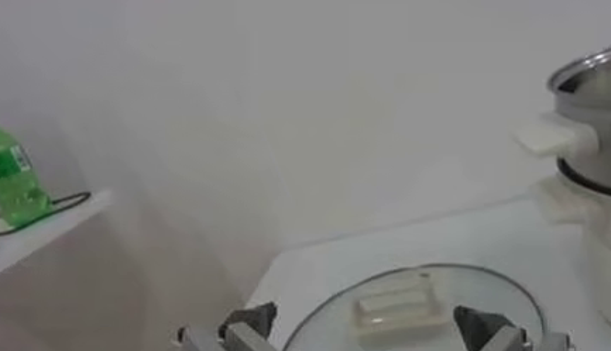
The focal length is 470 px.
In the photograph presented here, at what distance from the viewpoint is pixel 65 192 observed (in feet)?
2.994

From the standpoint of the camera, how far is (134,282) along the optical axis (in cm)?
94.9

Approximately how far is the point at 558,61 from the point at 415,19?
8.10 inches

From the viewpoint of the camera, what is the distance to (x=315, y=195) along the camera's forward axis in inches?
30.74

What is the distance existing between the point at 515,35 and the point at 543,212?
1.107ft

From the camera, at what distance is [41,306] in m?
1.040

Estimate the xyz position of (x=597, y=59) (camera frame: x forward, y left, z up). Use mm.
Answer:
(427, -283, 112)

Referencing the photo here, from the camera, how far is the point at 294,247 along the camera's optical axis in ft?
2.682

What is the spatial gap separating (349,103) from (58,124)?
0.523m

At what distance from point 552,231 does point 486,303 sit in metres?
0.165

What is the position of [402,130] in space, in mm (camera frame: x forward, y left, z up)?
(706, -150, 69)

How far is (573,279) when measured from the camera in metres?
0.470

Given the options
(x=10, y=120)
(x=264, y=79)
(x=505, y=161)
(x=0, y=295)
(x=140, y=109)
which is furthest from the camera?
(x=0, y=295)

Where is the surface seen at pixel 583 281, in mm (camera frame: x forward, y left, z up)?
(462, -297, -112)

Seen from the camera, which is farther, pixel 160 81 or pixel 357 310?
pixel 160 81

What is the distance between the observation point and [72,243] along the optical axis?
3.125 ft

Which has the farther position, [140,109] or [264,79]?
[140,109]

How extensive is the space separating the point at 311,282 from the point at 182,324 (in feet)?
1.348

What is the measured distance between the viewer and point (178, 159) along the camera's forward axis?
826 mm

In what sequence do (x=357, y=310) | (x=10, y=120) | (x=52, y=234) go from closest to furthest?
(x=357, y=310)
(x=52, y=234)
(x=10, y=120)

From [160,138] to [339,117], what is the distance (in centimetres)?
31.5

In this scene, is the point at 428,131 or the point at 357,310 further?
the point at 428,131

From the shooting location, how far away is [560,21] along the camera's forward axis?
1.964 feet
